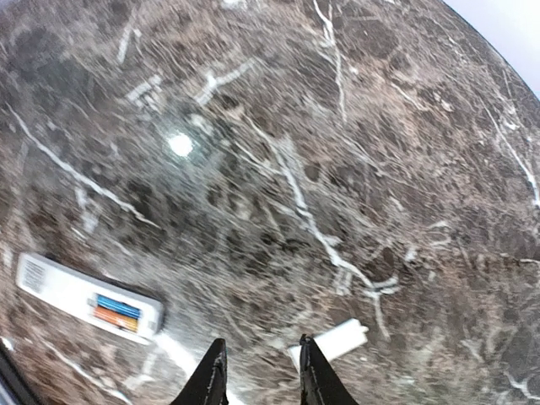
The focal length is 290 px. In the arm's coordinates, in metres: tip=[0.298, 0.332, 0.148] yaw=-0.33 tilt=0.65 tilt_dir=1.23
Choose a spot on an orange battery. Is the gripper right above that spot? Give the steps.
Orange battery: at (122, 321)
Going straight down, the gripper lands at: (263, 301)
Error right in the image ~ -0.113 m
Error up in the image ~ -0.020 m
Image right, in the arm's axes = (cos(yaw), sin(yaw)) = (cos(-0.33), sin(-0.33)) = (0.946, -0.324)
Image up, in the arm's axes = (-sin(yaw), cos(yaw)) = (0.324, 0.946)
Move = error right * image right + error up * image up = -0.113 * (0.946, -0.324) + (-0.020) * (0.324, 0.946) = (-0.113, 0.018) m
Target = tip + move = (0.298, 0.332) + (-0.113, 0.018) = (0.185, 0.350) m
Distance to move = sqrt((-0.113)**2 + 0.018**2) = 0.114 m
Lined up (within 0.02 m)? 0.114 >= 0.02, so no
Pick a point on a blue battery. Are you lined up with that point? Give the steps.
Blue battery: at (115, 305)
Going straight down, the gripper lands at: (263, 301)
Error right in the image ~ -0.120 m
Error up in the image ~ -0.007 m
Image right, in the arm's axes = (cos(yaw), sin(yaw)) = (cos(-0.33), sin(-0.33)) = (0.946, -0.324)
Image up, in the arm's axes = (-sin(yaw), cos(yaw)) = (0.324, 0.946)
Move = error right * image right + error up * image up = -0.120 * (0.946, -0.324) + (-0.007) * (0.324, 0.946) = (-0.116, 0.032) m
Target = tip + move = (0.298, 0.332) + (-0.116, 0.032) = (0.182, 0.364) m
Distance to move = sqrt((-0.116)**2 + 0.032**2) = 0.120 m
Lined up (within 0.02 m)? 0.120 >= 0.02, so no
